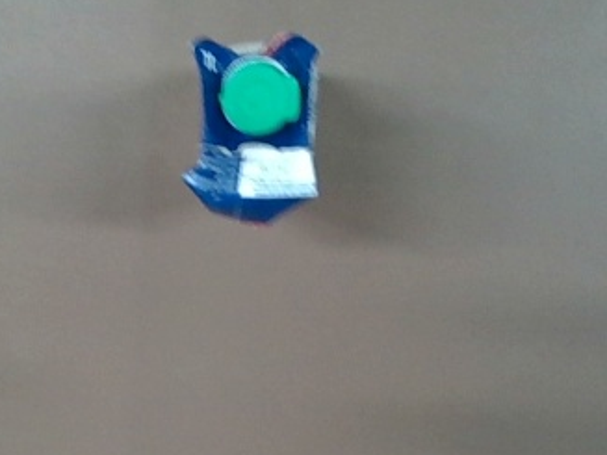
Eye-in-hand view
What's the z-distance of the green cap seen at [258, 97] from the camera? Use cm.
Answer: 32.0 centimeters or so.
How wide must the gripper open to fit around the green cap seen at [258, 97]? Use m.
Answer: About 0.035 meters across.
